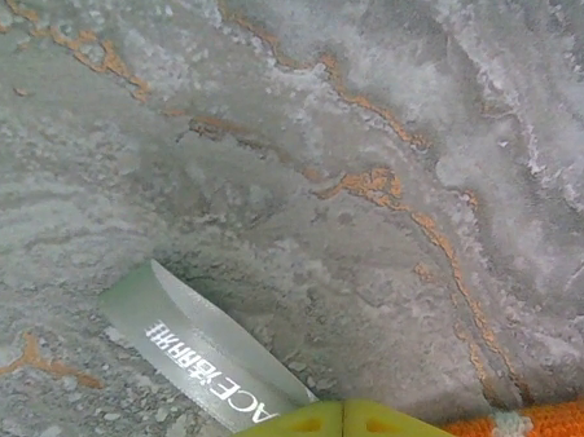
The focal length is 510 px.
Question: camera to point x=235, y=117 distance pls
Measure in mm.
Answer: About 85 mm.

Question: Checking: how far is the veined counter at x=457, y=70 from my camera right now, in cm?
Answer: About 8.8 cm.

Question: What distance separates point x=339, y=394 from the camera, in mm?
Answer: About 93 mm.

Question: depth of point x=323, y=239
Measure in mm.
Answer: About 89 mm.

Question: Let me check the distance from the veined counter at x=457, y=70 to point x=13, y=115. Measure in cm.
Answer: About 7.2 cm.

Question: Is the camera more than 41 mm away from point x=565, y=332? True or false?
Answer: True.

